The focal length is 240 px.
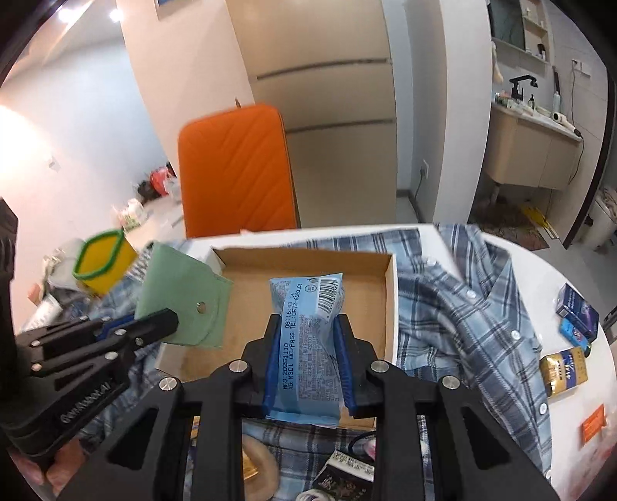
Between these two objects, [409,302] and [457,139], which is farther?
[457,139]

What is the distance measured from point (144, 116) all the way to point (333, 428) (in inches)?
139.53

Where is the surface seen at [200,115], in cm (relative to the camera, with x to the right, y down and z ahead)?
(-67.9, -91.2, 117.2)

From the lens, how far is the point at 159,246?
147mm

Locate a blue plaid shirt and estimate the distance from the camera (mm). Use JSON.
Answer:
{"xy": [474, 308], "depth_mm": 201}

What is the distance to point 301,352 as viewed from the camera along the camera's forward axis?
4.22 inches

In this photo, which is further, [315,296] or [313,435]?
[313,435]

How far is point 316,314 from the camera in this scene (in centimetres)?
11.7

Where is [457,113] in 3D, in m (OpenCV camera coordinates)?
(0.627, -0.616, 0.705)

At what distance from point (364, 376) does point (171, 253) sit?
15.5cm

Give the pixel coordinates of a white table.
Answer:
[548,278]

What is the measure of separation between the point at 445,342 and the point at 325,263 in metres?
0.165

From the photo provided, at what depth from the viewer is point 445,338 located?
0.676 feet

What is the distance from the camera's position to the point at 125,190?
7.219ft

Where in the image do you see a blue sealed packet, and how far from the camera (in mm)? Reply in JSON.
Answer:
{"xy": [309, 328], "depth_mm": 114}

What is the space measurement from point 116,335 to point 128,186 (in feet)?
10.477

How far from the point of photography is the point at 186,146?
1.707ft

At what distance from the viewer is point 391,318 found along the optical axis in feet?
0.694

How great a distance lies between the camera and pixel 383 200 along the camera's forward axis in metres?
1.022

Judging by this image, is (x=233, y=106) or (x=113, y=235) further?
(x=233, y=106)
